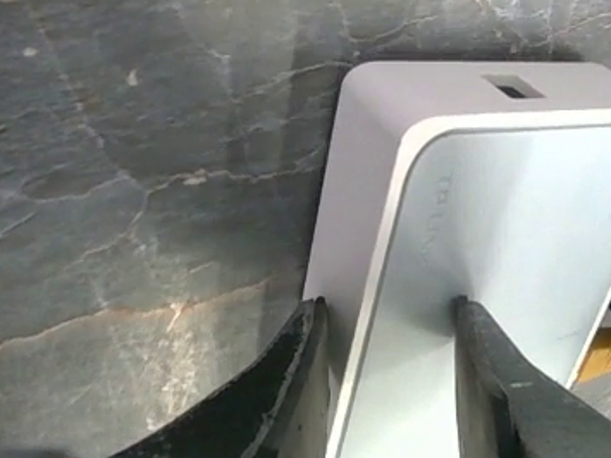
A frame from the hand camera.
* **distance camera to point 427,37:** 13.8 cm
* **dist point 427,37 to point 6,49:** 7.1 cm
* **depth at point 450,205:** 12.7 cm
* **point 450,205–point 234,241 distance:** 4.3 cm
* **point 234,241 depth:** 14.5 cm
* **point 191,226 distance from viewpoint:** 13.9 cm
* **point 458,205 distance to camera:** 12.8 cm
* **point 479,54 range from camera:** 14.5 cm
